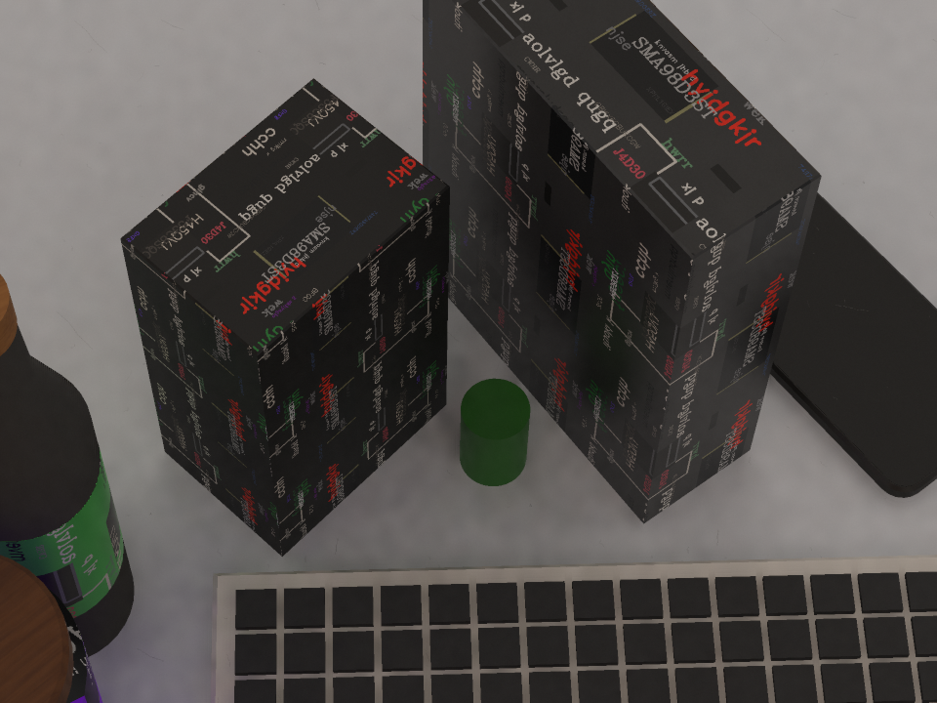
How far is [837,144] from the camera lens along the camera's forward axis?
106.7 centimetres

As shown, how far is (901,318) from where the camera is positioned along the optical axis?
1013 millimetres

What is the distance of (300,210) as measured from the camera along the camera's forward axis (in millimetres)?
846

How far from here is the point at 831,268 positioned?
1.025 m

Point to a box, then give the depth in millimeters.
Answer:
(615,227), 833 millimeters

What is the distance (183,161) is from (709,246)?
33.7 cm

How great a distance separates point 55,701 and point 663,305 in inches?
9.79

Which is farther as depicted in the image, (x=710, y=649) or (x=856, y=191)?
(x=856, y=191)

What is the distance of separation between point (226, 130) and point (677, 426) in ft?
0.907

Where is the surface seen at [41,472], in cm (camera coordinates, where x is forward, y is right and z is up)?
(81.2, -14.6, -4.1)

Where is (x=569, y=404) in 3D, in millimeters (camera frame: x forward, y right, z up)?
(969, 41, -22)

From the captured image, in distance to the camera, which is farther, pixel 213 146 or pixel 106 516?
pixel 213 146

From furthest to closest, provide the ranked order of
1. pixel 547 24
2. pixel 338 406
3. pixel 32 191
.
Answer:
pixel 32 191 > pixel 338 406 > pixel 547 24

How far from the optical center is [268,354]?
82.5 centimetres

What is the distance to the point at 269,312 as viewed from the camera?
0.825 meters

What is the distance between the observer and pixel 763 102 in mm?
1078

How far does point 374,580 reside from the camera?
943mm

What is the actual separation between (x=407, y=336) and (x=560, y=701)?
0.501ft
